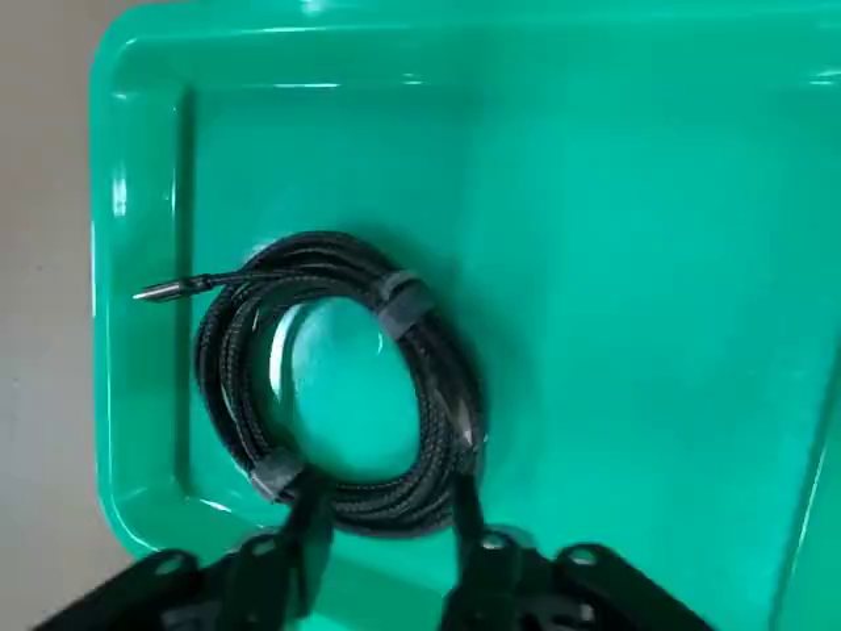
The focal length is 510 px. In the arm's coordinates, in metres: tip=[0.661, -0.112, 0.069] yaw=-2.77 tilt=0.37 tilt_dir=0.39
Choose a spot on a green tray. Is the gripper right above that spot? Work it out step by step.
Green tray: at (631, 263)
Spot straight below the gripper: (446, 441)
Offset right in the image ≈ 0.065 m
Offset up in the image ≈ 0.069 m
Image right, in the arm's axes = (cos(yaw), sin(yaw)) = (cos(-2.77), sin(-2.77)) = (-0.932, -0.363)
Image up, in the arm's axes = (-sin(yaw), cos(yaw)) = (0.363, -0.932)
Move = offset right × image right + offset up × image up = 0.065 × (-0.932, -0.363) + 0.069 × (0.363, -0.932) = (-0.036, -0.088) m
New position = tip + move = (0.661, -0.112) + (-0.036, -0.088) = (0.625, -0.200) m
Distance to move = √((-0.036)² + (-0.088)²) = 0.095 m
Lined up (within 0.02 m)? 0.095 ≥ 0.02, so no
